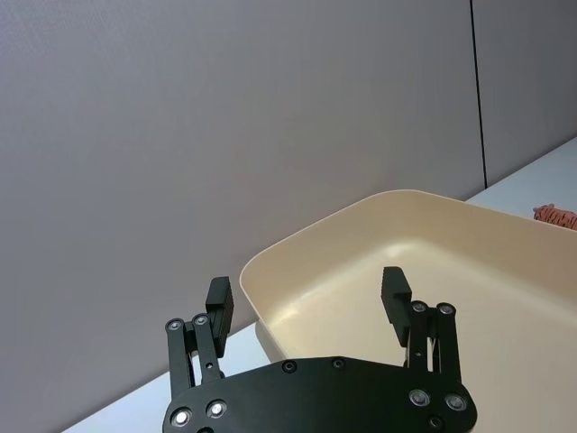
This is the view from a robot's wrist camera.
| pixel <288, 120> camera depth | 15 in. |
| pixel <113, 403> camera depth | 14 in. |
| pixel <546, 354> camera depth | 11 in. |
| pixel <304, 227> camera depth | 17 in. |
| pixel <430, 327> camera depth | 6 in. |
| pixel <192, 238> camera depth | 14 in. |
